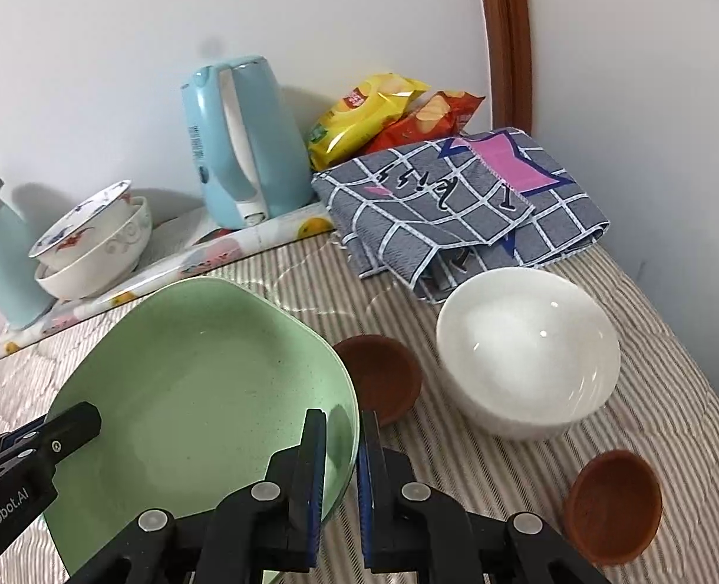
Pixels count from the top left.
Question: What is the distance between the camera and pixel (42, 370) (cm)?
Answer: 33.2 cm

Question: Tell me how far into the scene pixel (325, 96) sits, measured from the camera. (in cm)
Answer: 49.6 cm

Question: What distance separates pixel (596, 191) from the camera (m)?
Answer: 0.450 m

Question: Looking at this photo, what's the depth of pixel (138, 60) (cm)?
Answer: 36.9 cm

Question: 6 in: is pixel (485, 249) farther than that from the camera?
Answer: Yes

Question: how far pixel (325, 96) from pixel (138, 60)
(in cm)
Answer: 28.9 cm

